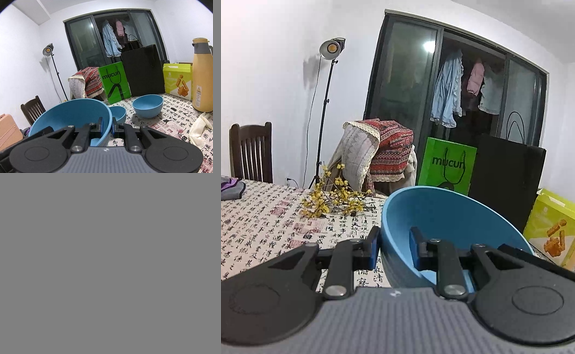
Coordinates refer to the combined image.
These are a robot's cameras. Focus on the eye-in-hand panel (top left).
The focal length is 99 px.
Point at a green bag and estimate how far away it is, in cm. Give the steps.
Position in the image: (114, 82)
Edges: (109, 64), (120, 100)
Size in pixels = √((120 - 109)² + (100 - 64)²) = 38 px
True size ≈ 27.6 cm
Distance from the camera = focal length · true size / size in pixels = 99 · 27.6 / 38 = 71.9 cm
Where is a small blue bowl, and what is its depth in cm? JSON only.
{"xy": [118, 113], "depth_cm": 48.8}
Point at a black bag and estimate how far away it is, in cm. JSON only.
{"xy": [142, 70], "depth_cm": 62.7}
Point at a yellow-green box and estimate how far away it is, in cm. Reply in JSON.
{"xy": [178, 80], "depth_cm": 45.6}
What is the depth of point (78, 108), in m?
0.20
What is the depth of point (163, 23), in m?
1.95
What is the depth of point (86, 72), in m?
1.24
